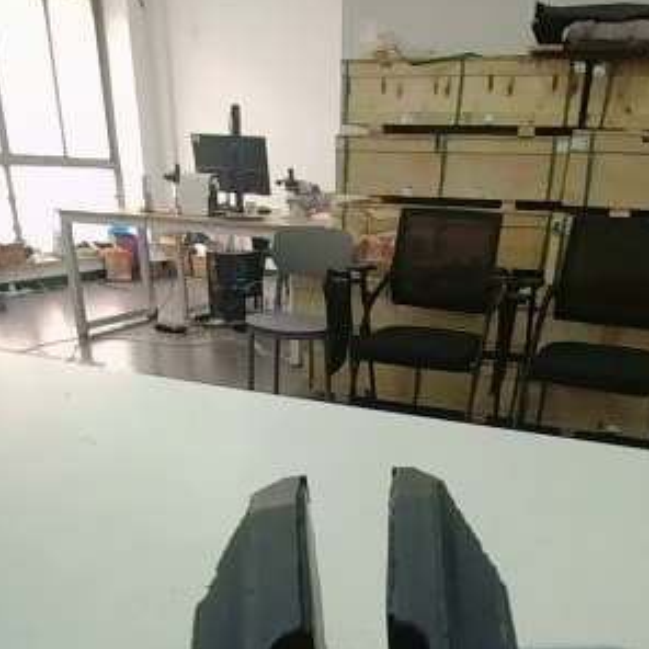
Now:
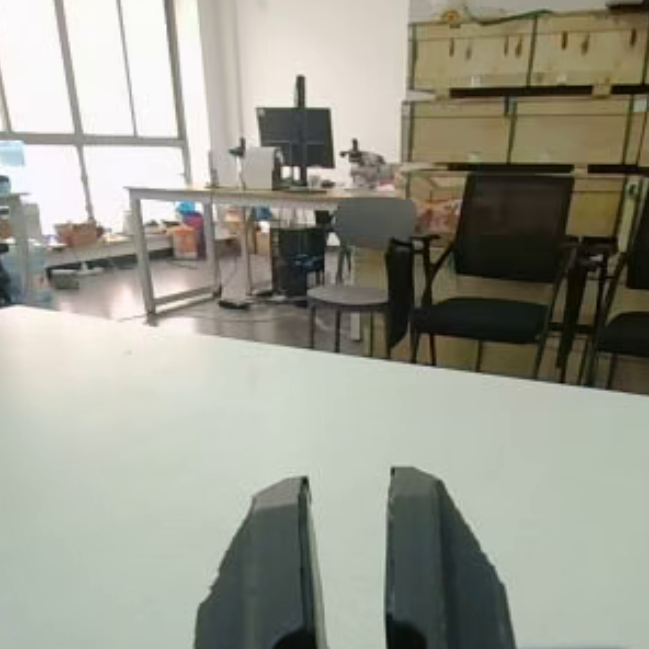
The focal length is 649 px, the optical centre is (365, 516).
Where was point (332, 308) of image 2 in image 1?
[271, 334]
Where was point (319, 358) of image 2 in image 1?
[261, 398]
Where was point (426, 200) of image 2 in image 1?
[362, 231]
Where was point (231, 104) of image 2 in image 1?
[165, 129]
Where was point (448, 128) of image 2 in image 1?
[381, 162]
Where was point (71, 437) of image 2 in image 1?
[12, 487]
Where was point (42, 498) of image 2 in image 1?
out of view
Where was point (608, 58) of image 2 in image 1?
[531, 100]
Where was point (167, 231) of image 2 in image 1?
[100, 252]
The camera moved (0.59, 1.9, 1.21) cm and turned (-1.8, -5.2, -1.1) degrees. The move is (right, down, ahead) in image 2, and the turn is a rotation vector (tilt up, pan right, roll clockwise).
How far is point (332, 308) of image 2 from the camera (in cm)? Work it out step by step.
In image 1: (271, 334)
Lens distortion: small
Without the rotation = (271, 334) rotated by (1.8, 5.2, 1.1) degrees = (334, 312)
Parallax in y = 312 - 308 = 4 px, too small to triangulate
Depth ≈ 245.8 cm
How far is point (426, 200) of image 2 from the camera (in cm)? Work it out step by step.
In image 1: (362, 231)
Lens distortion: small
Without the rotation = (362, 231) rotated by (1.8, 5.2, 1.1) degrees = (427, 206)
Parallax in y = 206 - 200 = 6 px, too small to triangulate
Depth ≈ 297.0 cm
